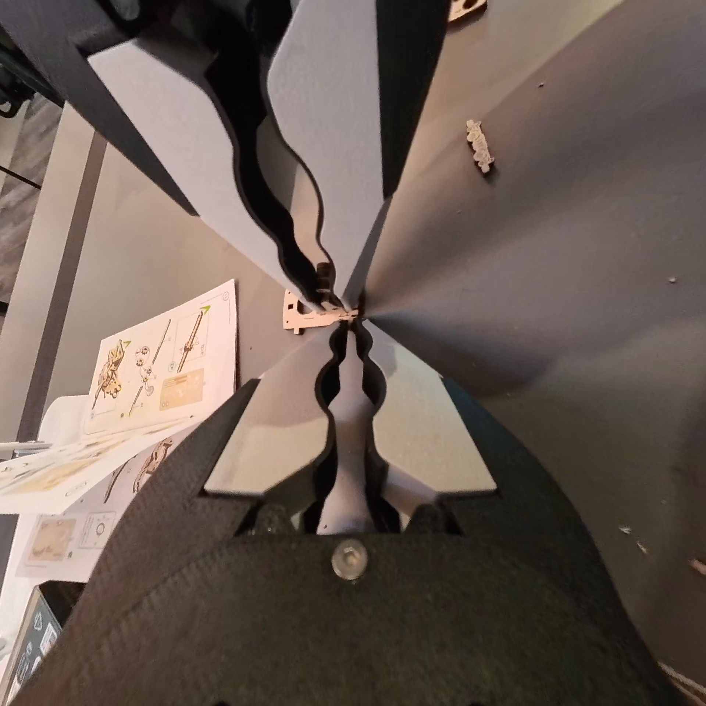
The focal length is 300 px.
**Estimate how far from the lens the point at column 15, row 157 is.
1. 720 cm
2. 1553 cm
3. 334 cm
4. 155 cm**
3.

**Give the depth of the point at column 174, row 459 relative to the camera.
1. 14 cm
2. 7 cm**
2.

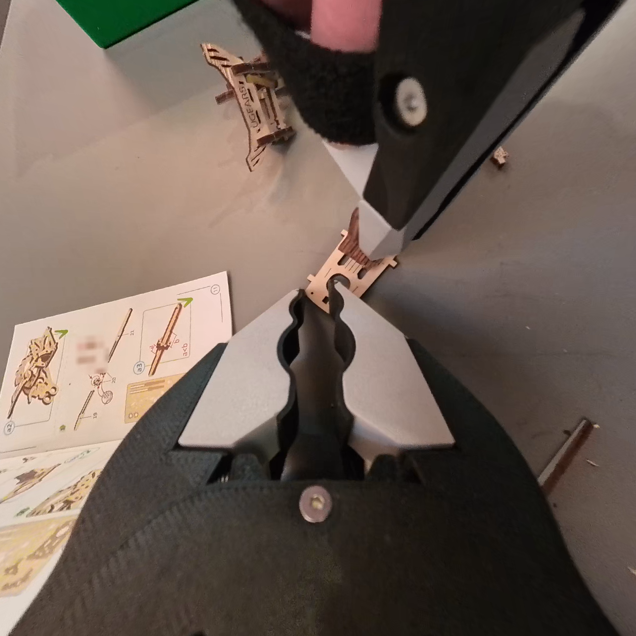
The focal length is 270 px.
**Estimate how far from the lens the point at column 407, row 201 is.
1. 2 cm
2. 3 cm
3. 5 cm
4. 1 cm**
3.

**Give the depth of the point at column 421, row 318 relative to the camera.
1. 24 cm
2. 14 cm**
2.

